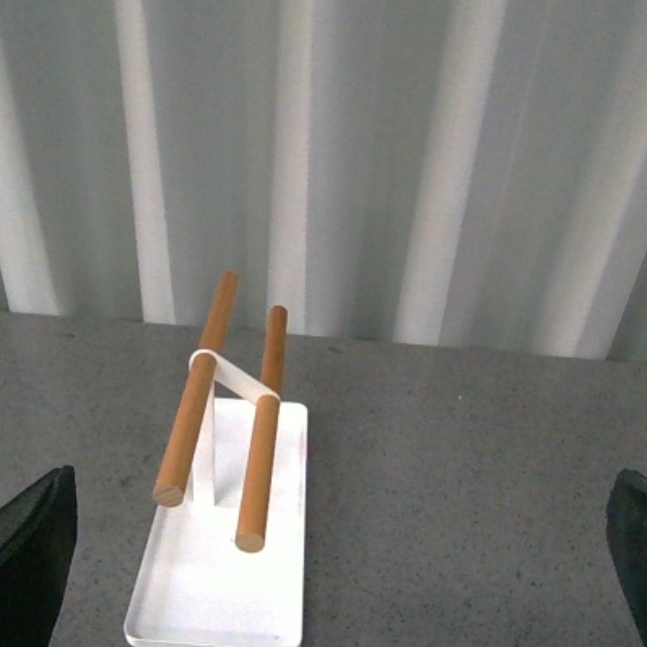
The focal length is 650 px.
What translation, sideways and vertical only, points the jaws at the white tray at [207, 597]? A rough figure will do.
Answer: 5 centimetres left and 27 centimetres down to line up with the white tray.
How much approach distance remains between the fingertips and the white tray? A rough figure will do.
Answer: 21 centimetres in the pointing direction.
